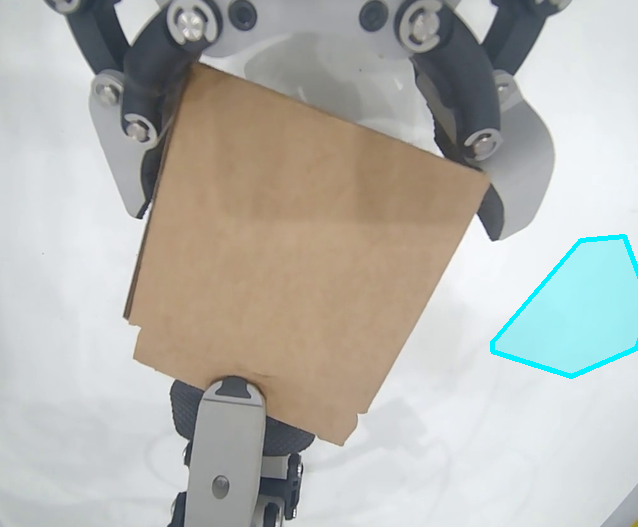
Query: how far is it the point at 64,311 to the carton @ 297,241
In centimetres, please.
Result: 19.7
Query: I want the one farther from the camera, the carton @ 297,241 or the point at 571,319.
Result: point at 571,319
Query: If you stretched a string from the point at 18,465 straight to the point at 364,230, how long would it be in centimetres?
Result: 39.7
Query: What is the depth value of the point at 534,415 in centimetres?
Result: 21.9
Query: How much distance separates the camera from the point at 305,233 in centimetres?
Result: 8.8
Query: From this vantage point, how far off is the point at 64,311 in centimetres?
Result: 19.3
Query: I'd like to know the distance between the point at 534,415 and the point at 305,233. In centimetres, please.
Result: 23.1
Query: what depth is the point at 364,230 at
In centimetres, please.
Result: 8.5
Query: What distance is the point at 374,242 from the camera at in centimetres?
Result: 8.5
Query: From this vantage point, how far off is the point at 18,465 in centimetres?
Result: 26.4
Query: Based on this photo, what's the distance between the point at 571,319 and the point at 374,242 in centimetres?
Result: 17.5
